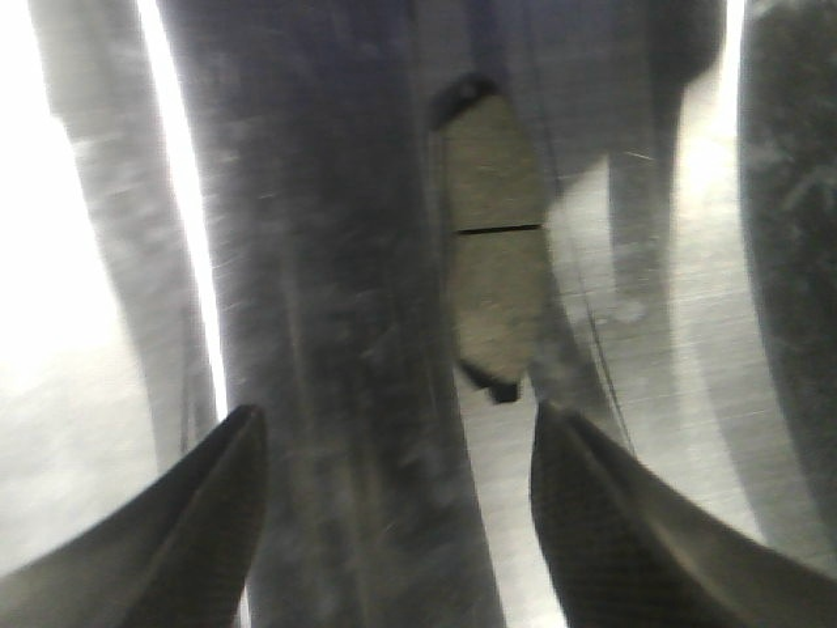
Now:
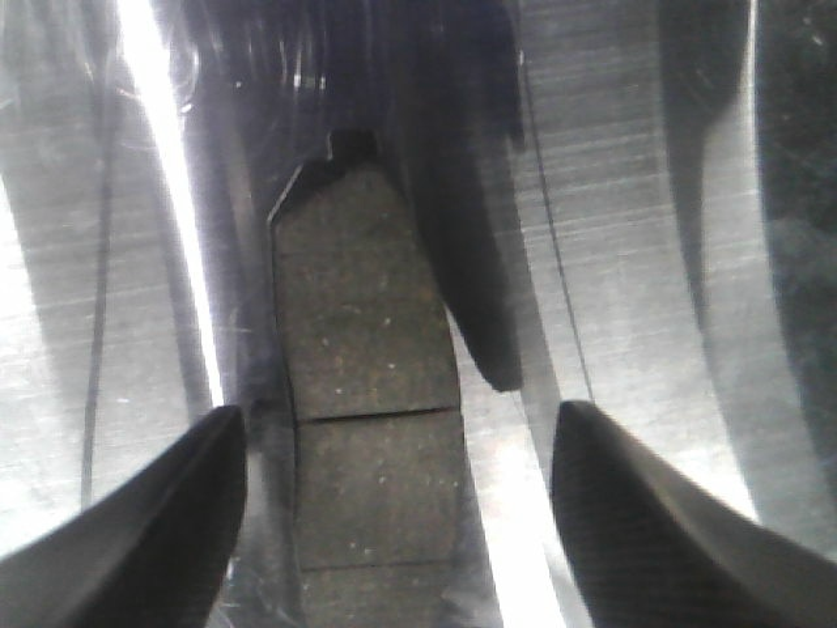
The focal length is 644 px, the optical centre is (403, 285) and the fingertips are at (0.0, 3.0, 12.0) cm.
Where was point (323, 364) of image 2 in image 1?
[469, 198]
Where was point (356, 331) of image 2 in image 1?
[487, 180]
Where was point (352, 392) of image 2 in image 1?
[485, 214]
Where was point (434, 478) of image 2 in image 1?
[531, 264]
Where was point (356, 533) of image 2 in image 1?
[486, 295]
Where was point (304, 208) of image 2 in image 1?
[461, 115]
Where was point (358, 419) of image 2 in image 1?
[488, 230]
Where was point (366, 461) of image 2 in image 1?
[492, 254]
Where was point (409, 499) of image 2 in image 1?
[517, 276]
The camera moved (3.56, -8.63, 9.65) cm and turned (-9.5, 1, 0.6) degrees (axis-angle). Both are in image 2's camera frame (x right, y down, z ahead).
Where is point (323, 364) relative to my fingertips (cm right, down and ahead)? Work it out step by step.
In image 1: (469, 198)
Lens distortion: small
Without the rotation = (469, 198) rotated by (9.5, -1, -0.6) degrees = (458, 85)
Shift in y = 85 - 364 = -279 px
Pixels from centre = 85 - 285 = -200 px
Depth = (focal length * move down - pixels from centre * move ahead) / shift = (644 * (-8.63) - (-200) * 9.65) / (-279) = (-5557.72 - (-1930)) / (-279) = -3627.72 / (-279) = 13.0 cm
Right of the camera = (x - centre x) * depth / focal length = (323 - 403) * 13.0 / 644 = -1.6 cm
Down from the camera = (y - centre y) * depth / focal length = (364 - 285) * 13.0 / 644 = 1.6 cm
From the fingertips = (right, down, depth) - fingertips = (-1.6, 1.6, 13.0) - (0.0, 3.0, 12.0) = (-1.6, -1.4, 1.0) cm
Between the fingers? maybe
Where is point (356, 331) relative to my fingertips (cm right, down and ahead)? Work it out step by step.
In image 1: (487, 180)
Lens distortion: small
Without the rotation = (487, 180) rotated by (9.5, -1, -0.6) degrees = (477, 66)
Shift in y = 66 - 331 = -265 px
Pixels from centre = 66 - 285 = -219 px
Depth = (focal length * move down - pixels from centre * move ahead) / shift = (644 * (-8.63) - (-219) * 9.65) / (-265) = (-5557.72 - (-2113.35)) / (-265) = -3444.37 / (-265) = 13.0 cm
Right of the camera = (x - centre x) * depth / focal length = (356 - 403) * 13.0 / 644 = -0.9 cm
Down from the camera = (y - centre y) * depth / focal length = (331 - 285) * 13.0 / 644 = 0.9 cm
From the fingertips = (right, down, depth) - fingertips = (-0.9, 0.9, 13.0) - (0.0, 3.0, 12.0) = (-0.9, -2.1, 1.0) cm
Between the fingers? no
